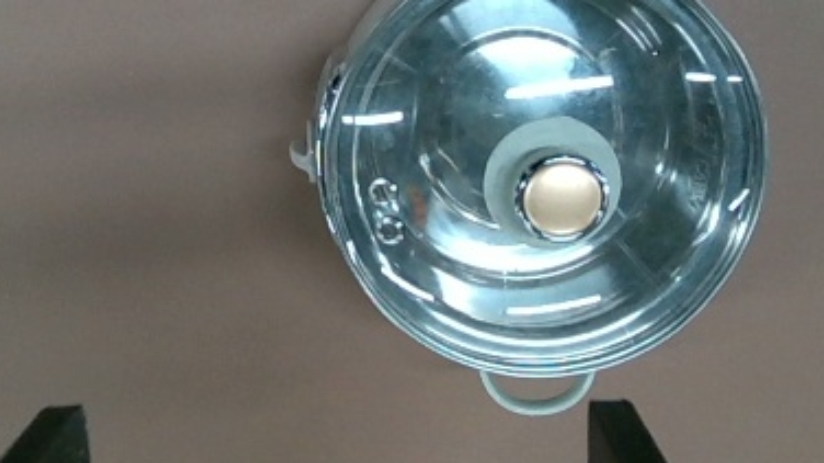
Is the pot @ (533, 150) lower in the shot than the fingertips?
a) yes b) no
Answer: b
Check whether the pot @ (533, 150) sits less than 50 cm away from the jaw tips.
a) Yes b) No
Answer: a
